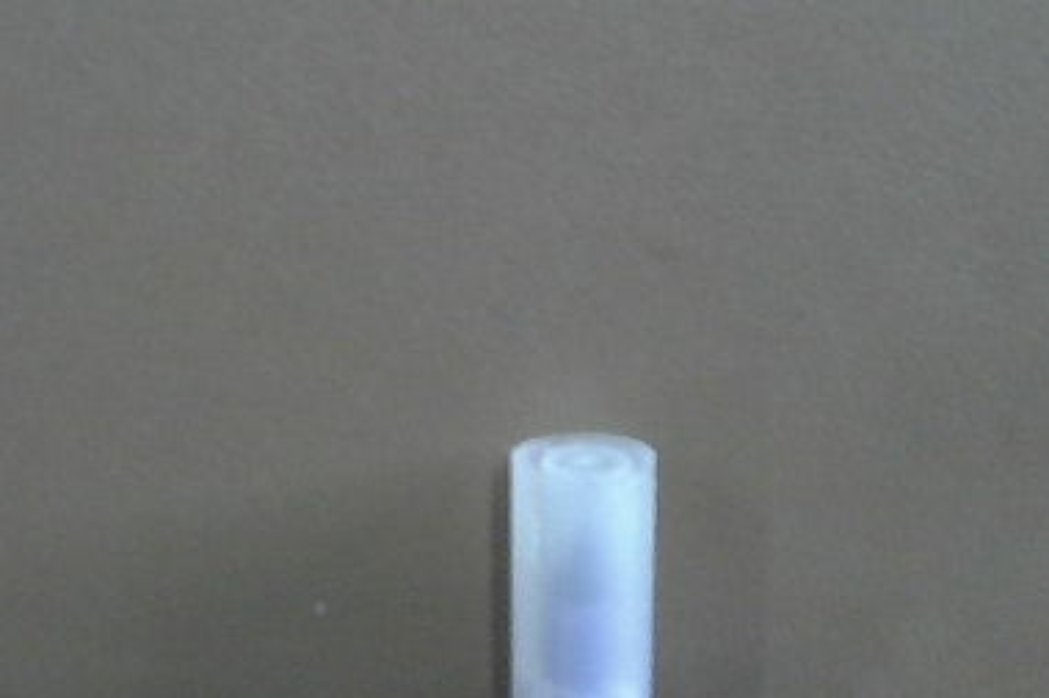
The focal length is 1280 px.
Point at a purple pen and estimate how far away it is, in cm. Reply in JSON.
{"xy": [583, 489], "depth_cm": 13.0}
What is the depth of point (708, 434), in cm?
14.4
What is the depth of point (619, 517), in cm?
13.1
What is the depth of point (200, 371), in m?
0.142
